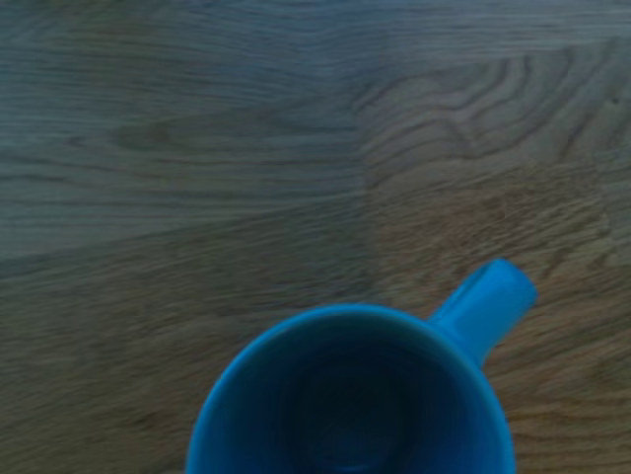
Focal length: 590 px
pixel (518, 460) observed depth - 0.246 m.
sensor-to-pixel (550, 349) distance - 0.251 m.
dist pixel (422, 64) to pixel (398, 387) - 0.143 m.
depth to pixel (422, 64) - 0.270 m.
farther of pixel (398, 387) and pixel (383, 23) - Pixel (383, 23).
